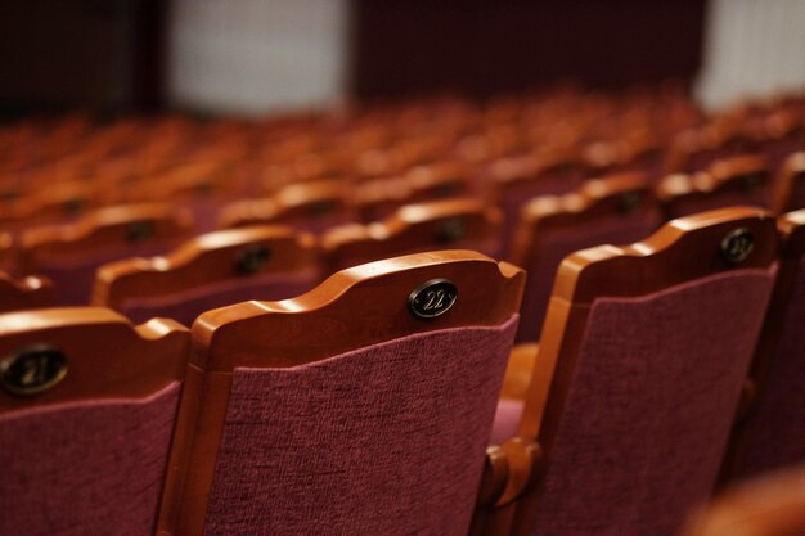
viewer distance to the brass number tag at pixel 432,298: 201 cm
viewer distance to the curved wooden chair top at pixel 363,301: 196 cm
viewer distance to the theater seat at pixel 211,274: 254 cm
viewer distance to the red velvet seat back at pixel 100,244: 314 cm
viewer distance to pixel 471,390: 211 cm
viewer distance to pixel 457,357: 207 cm
